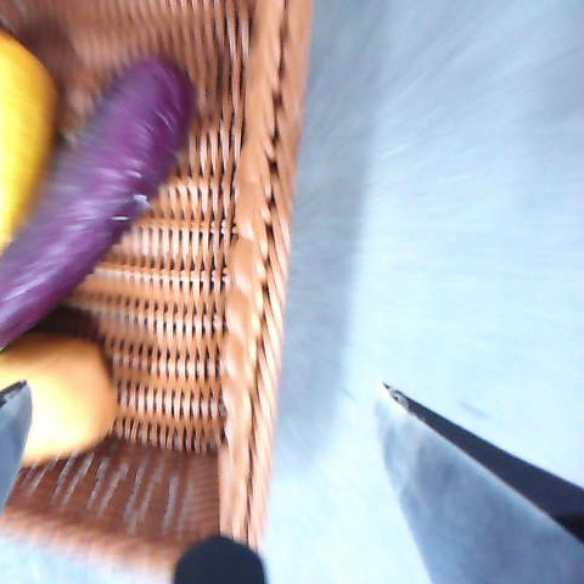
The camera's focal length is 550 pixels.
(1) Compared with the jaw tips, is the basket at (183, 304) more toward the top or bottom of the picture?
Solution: top
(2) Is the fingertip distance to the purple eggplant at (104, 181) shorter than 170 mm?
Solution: yes
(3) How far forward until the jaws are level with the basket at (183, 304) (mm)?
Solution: 128 mm
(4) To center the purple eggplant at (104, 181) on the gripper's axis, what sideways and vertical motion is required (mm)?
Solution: 41 mm left / 36 mm up
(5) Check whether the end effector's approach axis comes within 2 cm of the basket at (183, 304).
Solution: no
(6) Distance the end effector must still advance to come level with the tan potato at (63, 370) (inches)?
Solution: 3.8 in
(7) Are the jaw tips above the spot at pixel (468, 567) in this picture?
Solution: yes
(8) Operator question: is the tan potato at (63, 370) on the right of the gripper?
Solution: no
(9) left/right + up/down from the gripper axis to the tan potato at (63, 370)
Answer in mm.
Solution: 65 mm left / 47 mm down
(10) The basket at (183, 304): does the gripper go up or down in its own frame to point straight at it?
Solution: down
